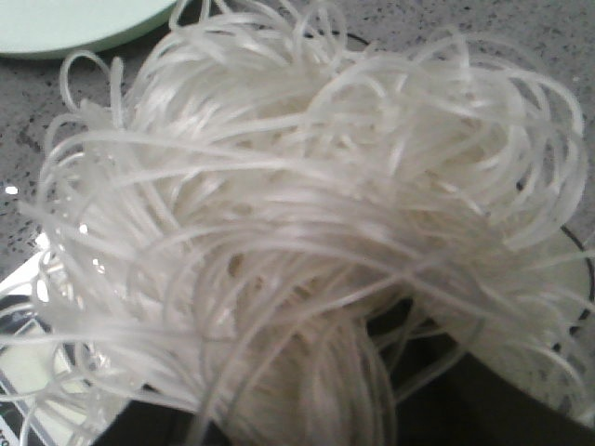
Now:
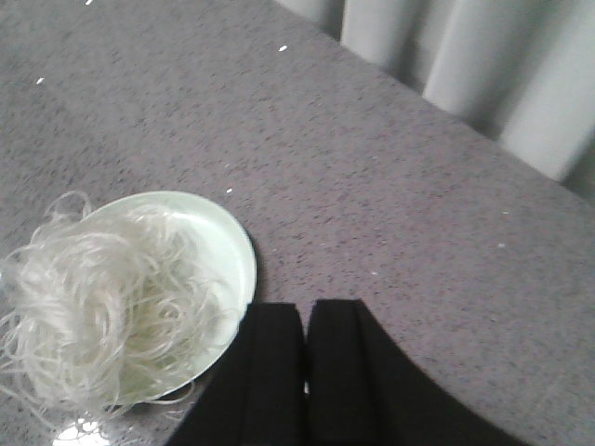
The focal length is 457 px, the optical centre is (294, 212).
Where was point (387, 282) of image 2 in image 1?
out of view
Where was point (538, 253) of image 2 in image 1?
out of view
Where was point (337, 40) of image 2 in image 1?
out of view
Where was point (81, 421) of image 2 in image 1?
out of view
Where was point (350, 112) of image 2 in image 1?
out of view
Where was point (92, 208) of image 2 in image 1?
out of view
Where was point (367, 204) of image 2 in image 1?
out of view
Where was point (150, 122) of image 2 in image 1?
out of view
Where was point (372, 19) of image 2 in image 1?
out of view
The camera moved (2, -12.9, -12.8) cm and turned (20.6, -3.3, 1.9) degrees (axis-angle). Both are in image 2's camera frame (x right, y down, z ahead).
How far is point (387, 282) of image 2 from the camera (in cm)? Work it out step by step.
Same point in image 1: out of view, so can't triangulate
Estimated depth ≈ 39.9 cm
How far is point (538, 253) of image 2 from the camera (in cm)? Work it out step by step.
Same point in image 1: out of view, so can't triangulate
Estimated depth ≈ 41.4 cm
